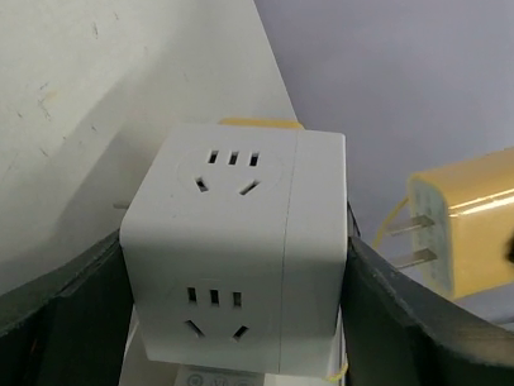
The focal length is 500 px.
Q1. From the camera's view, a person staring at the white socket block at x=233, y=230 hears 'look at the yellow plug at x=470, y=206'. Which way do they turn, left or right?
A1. Right

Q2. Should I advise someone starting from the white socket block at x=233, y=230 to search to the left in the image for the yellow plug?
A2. No

